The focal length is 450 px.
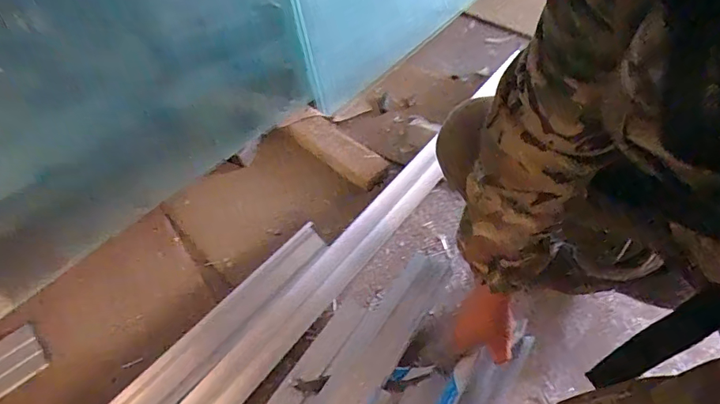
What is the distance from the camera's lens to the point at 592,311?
81.2cm

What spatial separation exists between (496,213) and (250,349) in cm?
45.1

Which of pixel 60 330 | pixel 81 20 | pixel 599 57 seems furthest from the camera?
pixel 81 20

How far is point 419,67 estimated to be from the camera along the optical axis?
46.06 inches

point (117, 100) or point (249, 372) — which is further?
point (117, 100)

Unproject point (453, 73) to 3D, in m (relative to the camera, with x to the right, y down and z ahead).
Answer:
(0.247, -0.341, 1.178)

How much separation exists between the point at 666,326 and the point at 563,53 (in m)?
0.266

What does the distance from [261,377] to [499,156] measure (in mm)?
499

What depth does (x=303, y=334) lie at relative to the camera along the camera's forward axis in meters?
0.740

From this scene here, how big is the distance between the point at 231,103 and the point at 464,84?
60.5cm

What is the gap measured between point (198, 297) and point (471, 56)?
0.908 metres

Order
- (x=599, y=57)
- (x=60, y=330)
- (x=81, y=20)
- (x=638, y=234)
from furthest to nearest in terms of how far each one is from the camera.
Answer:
(x=81, y=20) → (x=60, y=330) → (x=638, y=234) → (x=599, y=57)

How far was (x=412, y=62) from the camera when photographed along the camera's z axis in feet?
3.841

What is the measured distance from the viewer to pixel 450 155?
0.626m

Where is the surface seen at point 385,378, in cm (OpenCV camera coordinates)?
(3.8, 26.6, 67.2)

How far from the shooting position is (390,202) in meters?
0.876

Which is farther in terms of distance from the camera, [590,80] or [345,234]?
[345,234]

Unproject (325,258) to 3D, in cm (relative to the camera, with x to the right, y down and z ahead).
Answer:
(-6.3, 10.1, 80.5)

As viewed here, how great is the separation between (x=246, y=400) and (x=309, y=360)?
0.355ft

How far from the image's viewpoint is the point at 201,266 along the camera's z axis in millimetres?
850

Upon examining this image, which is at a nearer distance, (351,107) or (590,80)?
(590,80)

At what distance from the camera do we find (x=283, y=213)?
0.901m

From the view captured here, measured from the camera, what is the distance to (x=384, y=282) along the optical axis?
0.827 m
